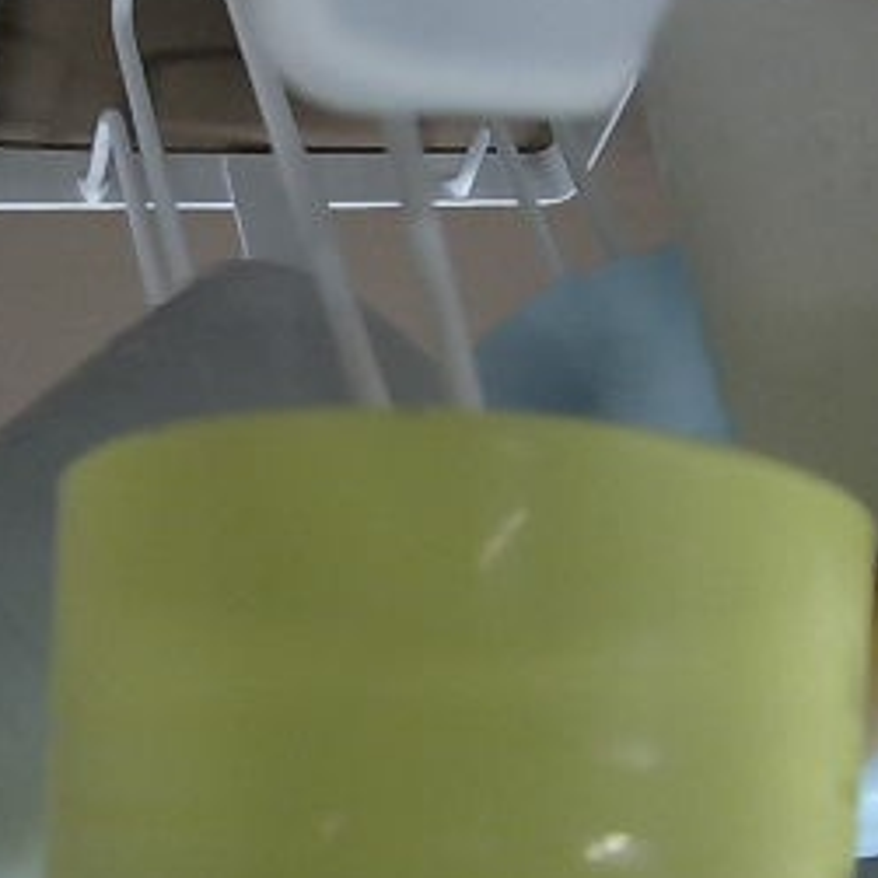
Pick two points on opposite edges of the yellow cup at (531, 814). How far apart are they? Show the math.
True span: about 5.7 cm
Edge pixels: (50, 805), (850, 821)
Span in pixels = sqrt((850 - 50)^2 + (821 - 805)^2) = 800 px
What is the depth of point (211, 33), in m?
0.301
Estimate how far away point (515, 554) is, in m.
0.101
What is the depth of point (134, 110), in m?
0.305
